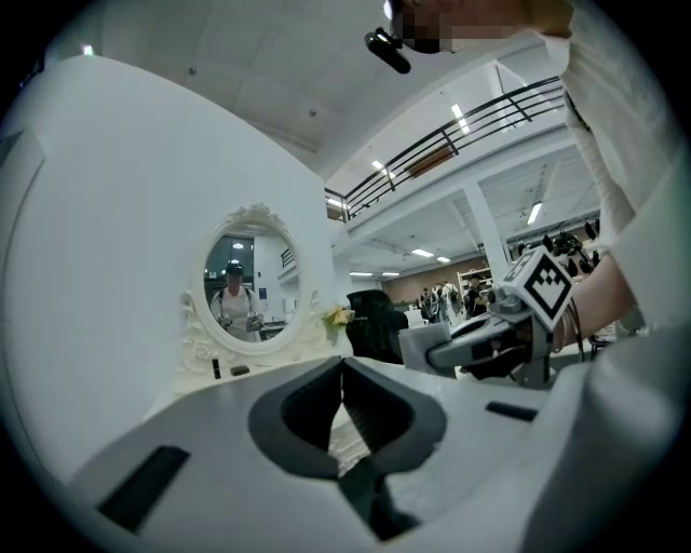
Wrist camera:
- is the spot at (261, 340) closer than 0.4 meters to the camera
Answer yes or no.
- no
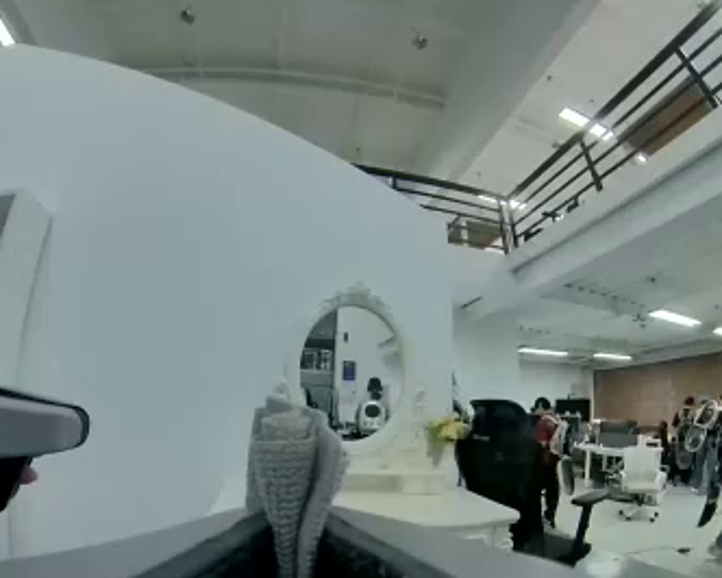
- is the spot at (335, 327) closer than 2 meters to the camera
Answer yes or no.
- yes
